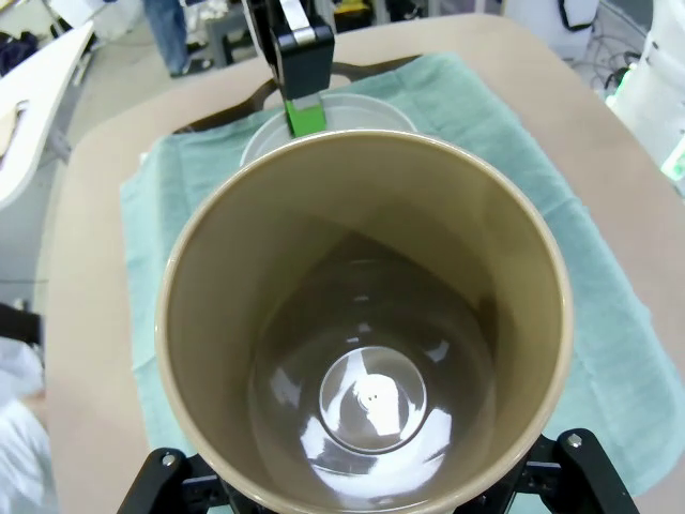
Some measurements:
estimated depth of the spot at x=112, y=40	242.7cm
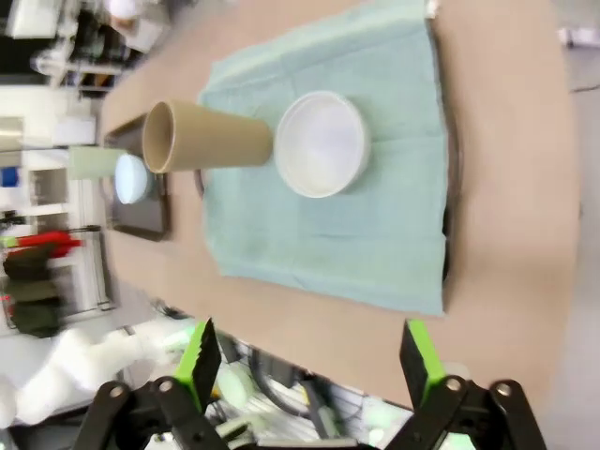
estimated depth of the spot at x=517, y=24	24.4cm
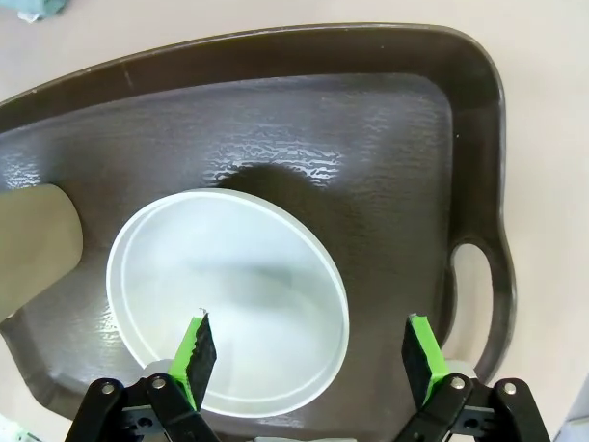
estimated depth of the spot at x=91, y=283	22.3cm
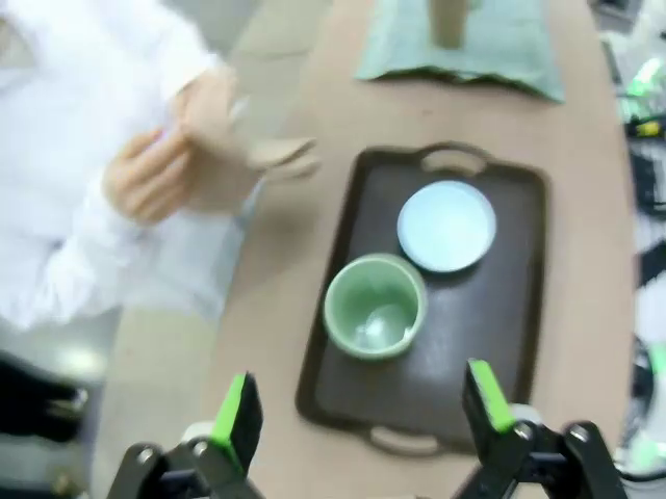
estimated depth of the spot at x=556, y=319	43.4cm
